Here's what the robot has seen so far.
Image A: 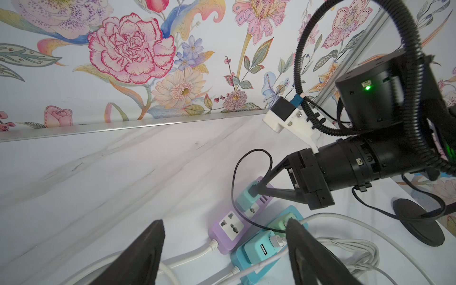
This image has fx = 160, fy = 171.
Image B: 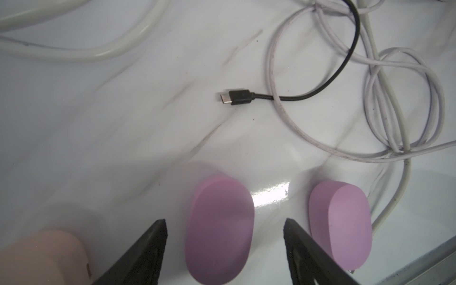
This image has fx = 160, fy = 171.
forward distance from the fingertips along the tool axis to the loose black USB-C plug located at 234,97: 5.7 centimetres
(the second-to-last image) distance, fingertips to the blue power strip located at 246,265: 19.8 centimetres
